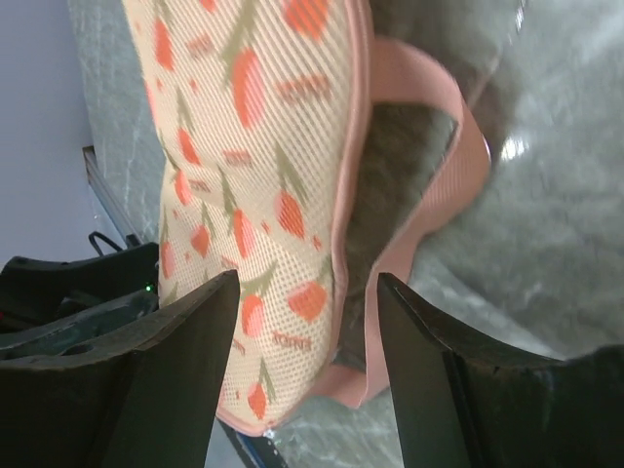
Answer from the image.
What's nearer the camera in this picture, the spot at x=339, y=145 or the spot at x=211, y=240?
the spot at x=339, y=145
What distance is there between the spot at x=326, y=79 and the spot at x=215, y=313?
about 0.080 metres
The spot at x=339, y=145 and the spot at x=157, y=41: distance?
about 0.121 metres
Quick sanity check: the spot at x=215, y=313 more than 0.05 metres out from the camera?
yep
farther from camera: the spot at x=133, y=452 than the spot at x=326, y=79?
nope
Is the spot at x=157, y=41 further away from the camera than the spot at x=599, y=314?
yep
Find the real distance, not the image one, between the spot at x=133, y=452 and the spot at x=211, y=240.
about 0.177 metres
